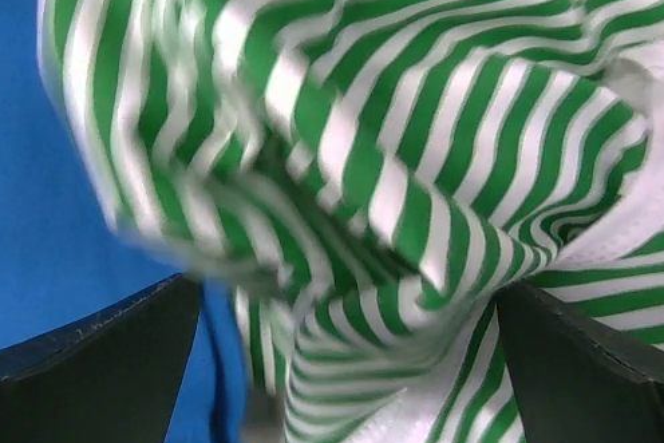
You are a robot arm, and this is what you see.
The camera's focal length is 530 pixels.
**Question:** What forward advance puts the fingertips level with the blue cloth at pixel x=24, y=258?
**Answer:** 48 millimeters

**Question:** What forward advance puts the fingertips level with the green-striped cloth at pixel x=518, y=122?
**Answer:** 21 millimeters

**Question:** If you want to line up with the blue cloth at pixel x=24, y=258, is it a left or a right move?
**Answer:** Left

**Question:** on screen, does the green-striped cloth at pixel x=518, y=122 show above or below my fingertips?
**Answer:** Above

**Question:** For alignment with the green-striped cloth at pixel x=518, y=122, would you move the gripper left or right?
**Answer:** Right

